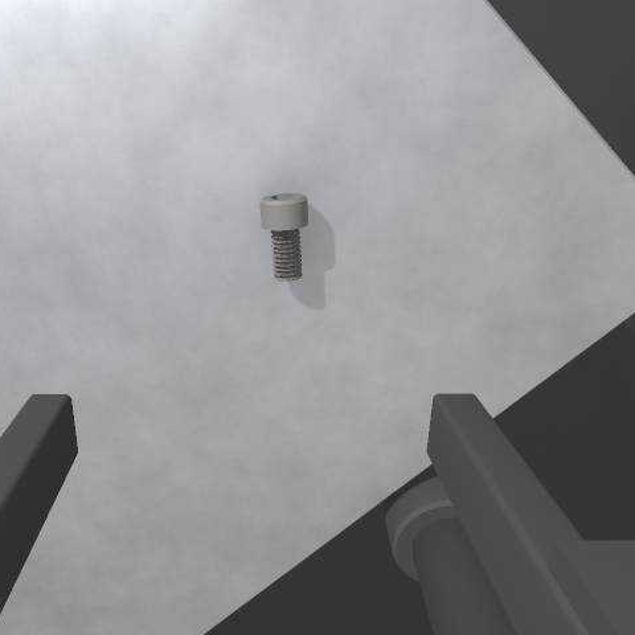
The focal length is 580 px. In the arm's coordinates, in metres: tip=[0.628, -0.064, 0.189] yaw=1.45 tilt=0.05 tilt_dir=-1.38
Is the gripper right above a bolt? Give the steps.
Bolt: at (285, 232)
Going straight down, the gripper lands at: (268, 223)
Offset right in the image ~ 0.011 m
Offset up in the image ~ -0.007 m
Image right, in the arm's axes = (cos(yaw), sin(yaw)) = (cos(1.45), sin(1.45)) = (0.121, 0.993)
Image up, in the arm's axes = (-sin(yaw), cos(yaw)) = (-0.993, 0.121)
Move = offset right * image right + offset up * image up = 0.011 * (0.121, 0.993) + (-0.007) * (-0.993, 0.121) = (0.008, 0.010) m
New position = tip + move = (0.628, -0.064) + (0.008, 0.010) = (0.636, -0.054) m
Length of the move = sqrt(0.008**2 + 0.010**2) = 0.013 m
Lined up (within 0.02 m)? 0.013 < 0.02, so yes
